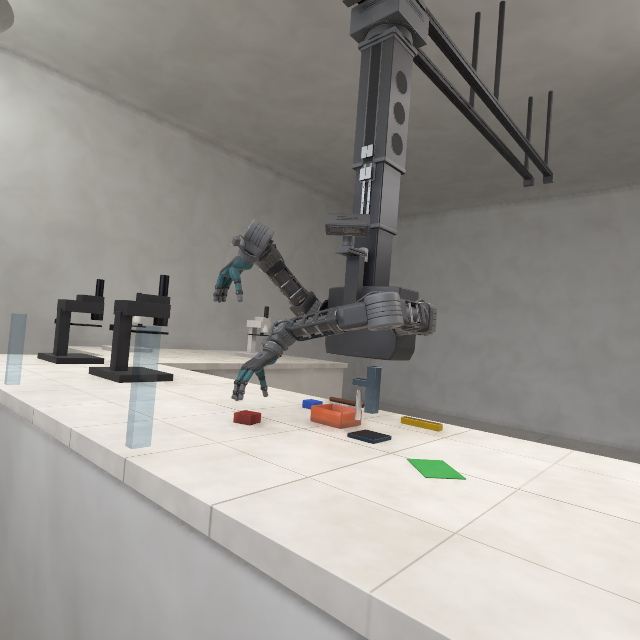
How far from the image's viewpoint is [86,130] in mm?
4116

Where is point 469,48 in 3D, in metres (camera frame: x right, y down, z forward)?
(1.104, -2.005, 3.177)

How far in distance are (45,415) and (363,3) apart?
1.809 meters

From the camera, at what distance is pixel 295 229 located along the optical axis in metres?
6.265

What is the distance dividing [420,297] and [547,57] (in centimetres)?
436.6

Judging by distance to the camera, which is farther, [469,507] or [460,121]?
[460,121]

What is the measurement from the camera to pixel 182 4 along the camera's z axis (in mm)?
2962

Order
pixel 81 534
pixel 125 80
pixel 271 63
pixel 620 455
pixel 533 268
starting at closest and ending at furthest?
1. pixel 81 534
2. pixel 271 63
3. pixel 125 80
4. pixel 620 455
5. pixel 533 268

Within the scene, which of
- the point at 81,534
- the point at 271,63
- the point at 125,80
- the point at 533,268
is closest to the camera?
the point at 81,534

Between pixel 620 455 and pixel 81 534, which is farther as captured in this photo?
pixel 620 455

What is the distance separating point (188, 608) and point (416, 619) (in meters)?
0.477

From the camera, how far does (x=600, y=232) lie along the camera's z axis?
18.458 feet

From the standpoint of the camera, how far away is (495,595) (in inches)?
19.25

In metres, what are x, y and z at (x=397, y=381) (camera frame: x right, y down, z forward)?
(1.341, 1.064, 7.447)

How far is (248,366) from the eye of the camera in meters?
1.268

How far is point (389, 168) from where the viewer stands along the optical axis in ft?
5.325

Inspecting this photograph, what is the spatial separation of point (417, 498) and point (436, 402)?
6.482 metres

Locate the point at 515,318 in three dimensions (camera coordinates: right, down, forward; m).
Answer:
(2.836, -0.022, 6.242)

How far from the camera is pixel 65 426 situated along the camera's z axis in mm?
1096

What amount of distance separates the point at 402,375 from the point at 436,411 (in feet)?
2.731

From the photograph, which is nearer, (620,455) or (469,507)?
(469,507)

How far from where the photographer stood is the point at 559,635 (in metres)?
0.428

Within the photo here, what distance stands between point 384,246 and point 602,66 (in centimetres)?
298.8
